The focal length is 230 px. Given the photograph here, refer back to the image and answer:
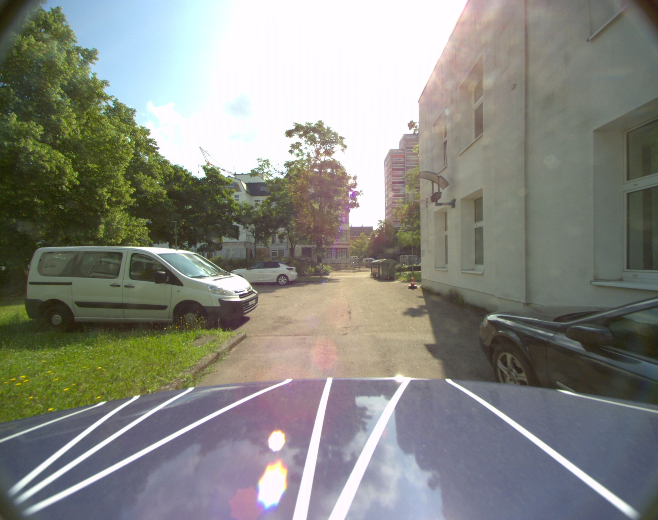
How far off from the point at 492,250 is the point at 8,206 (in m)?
15.5

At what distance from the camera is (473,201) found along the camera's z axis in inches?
252

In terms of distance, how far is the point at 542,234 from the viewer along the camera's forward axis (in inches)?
168

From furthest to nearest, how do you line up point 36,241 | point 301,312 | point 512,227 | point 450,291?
point 36,241 → point 450,291 → point 301,312 → point 512,227

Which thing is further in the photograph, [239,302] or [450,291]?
[450,291]

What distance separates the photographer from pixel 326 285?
14.3 m

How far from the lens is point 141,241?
1342 centimetres

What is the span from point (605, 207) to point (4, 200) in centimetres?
1592

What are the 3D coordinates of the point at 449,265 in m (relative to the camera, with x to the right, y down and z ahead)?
(4.20, 0.10, 8.13)

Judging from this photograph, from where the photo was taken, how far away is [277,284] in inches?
577

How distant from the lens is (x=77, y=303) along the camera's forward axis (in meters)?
4.74

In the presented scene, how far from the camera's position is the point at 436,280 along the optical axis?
936 cm

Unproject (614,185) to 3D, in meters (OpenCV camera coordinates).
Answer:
(3.98, -1.07, 3.23)

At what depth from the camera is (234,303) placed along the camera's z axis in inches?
199

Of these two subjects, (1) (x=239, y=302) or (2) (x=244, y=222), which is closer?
(1) (x=239, y=302)

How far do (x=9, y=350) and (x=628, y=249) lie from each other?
387 inches

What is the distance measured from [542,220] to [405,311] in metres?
4.13

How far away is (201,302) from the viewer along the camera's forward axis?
4.71m

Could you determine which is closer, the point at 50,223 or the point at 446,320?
the point at 446,320

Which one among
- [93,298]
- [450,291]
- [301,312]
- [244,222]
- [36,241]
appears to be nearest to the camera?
[93,298]

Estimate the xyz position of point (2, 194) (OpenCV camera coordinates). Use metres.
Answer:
(-11.00, -2.28, 7.76)

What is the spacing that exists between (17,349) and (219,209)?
57.8ft

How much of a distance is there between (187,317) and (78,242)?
9.46 meters
